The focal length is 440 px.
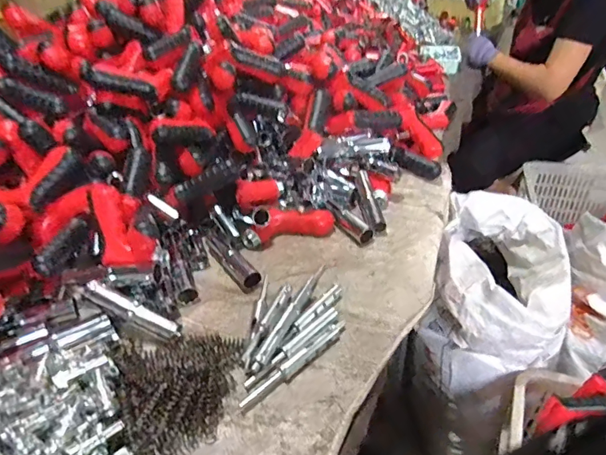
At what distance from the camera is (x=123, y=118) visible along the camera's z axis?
78.0 centimetres

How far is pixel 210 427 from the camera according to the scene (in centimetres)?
45.5

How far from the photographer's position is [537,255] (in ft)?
3.173

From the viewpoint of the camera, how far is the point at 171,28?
2.928 feet

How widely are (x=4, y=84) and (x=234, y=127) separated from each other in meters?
0.345

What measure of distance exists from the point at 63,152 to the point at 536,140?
56.35 inches

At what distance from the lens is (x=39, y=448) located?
407mm

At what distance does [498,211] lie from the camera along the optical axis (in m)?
1.003

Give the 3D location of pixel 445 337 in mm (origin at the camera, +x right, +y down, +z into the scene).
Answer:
(273, 210, 820)

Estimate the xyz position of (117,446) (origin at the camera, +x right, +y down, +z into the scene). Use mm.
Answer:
(-180, 214, 438)

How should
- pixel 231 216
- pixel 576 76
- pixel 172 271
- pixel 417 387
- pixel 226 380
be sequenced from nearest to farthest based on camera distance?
pixel 226 380 < pixel 172 271 < pixel 231 216 < pixel 417 387 < pixel 576 76

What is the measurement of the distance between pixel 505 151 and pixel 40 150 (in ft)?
4.533

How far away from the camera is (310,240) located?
70.1 cm

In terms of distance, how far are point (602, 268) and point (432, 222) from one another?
45.3 cm

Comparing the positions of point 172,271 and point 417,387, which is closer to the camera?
point 172,271

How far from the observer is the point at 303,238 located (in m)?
0.708

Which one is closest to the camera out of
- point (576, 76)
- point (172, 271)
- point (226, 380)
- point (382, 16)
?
point (226, 380)

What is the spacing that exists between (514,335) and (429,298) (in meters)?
0.218

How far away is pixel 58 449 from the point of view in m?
0.412

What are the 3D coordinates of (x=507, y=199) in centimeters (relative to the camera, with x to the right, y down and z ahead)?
(46.8, -6.4, 98.8)

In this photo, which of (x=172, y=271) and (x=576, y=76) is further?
(x=576, y=76)

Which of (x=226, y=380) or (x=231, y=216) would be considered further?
(x=231, y=216)

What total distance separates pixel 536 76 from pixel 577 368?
0.909 m
